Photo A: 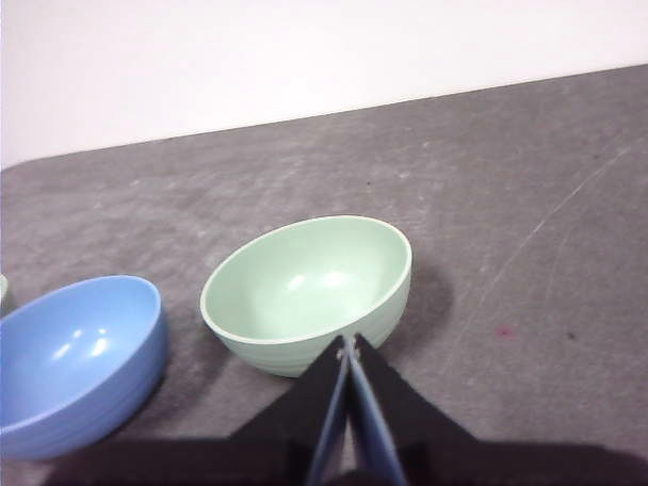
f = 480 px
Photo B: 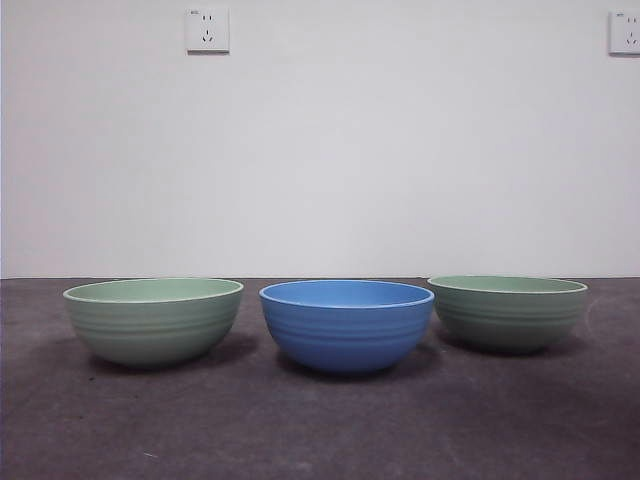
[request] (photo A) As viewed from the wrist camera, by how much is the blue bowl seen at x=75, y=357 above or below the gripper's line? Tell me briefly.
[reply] Around 12.5 centimeters down, I think.
